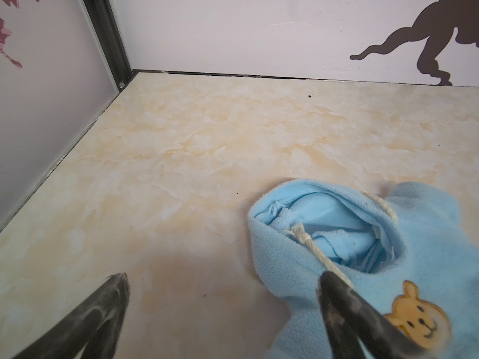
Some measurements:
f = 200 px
Q1. Does nudging the orange bear-face emblem on its left side, as the camera sees it, move it closer or farther, relative to the pale drawstring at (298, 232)?
Options: farther | closer
A1. farther

Q2. From the camera's view, to catch the orange bear-face emblem before it topples sideways into the pale drawstring, put the support on its left or right side?
Options: left | right
A2. left

Q3. Viewed upside down, would the orange bear-face emblem look higher in the photo than the pale drawstring?
Options: no | yes
A3. yes

